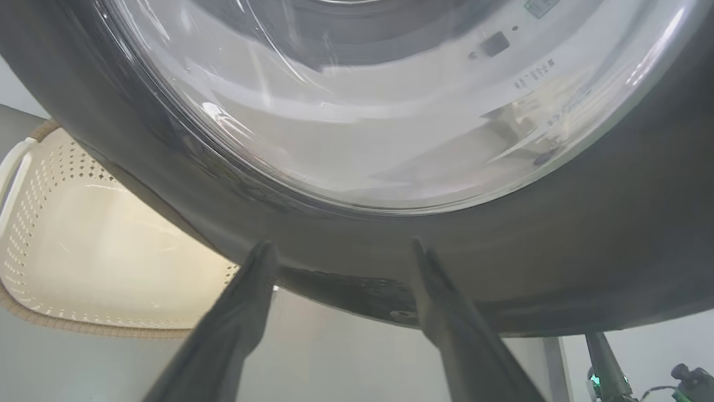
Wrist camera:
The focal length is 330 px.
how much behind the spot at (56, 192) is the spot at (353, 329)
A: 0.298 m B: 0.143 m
A

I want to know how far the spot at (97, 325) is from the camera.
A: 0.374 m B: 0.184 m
A

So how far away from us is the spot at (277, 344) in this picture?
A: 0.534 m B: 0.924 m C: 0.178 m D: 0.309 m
A

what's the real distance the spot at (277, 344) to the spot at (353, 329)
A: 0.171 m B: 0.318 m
A

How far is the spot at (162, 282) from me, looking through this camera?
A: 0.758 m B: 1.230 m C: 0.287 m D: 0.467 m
D

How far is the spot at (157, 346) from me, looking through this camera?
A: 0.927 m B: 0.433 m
B

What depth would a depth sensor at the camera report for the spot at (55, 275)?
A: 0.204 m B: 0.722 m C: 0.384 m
C

